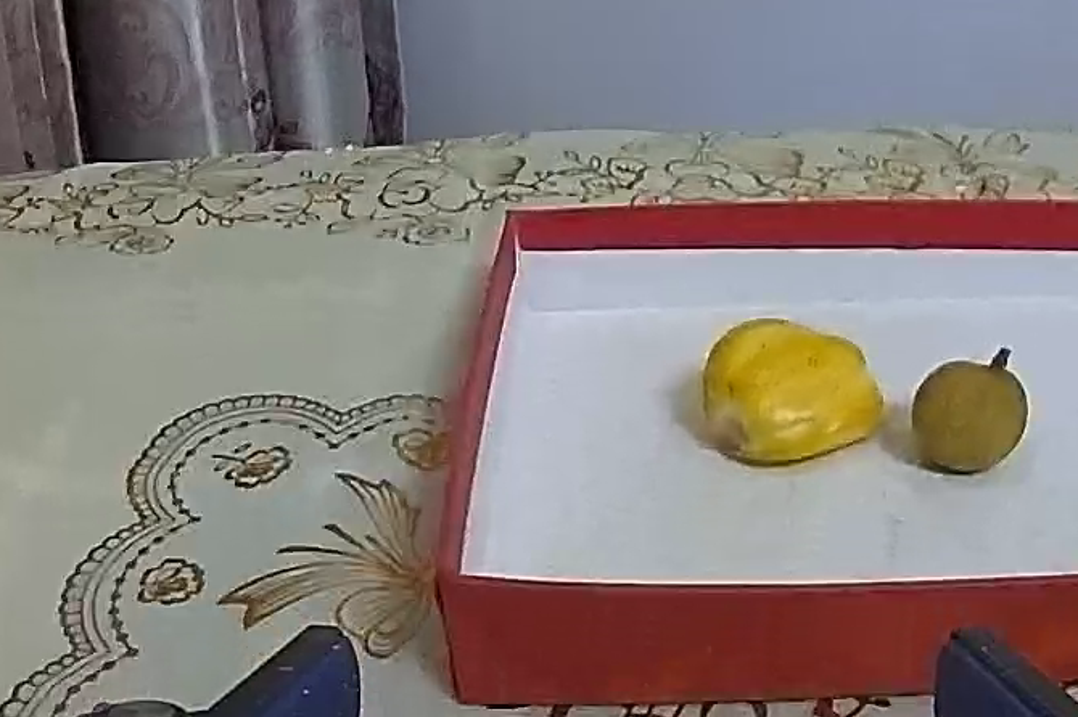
Input: Should the small round brown-green fruit at pixel (967,410) go left or right if it is to be horizontally centred in this photo?
Output: Left
Input: Is the small round brown-green fruit at pixel (967,410) too wide to fit between the fingers when they open to 70mm?
Output: No
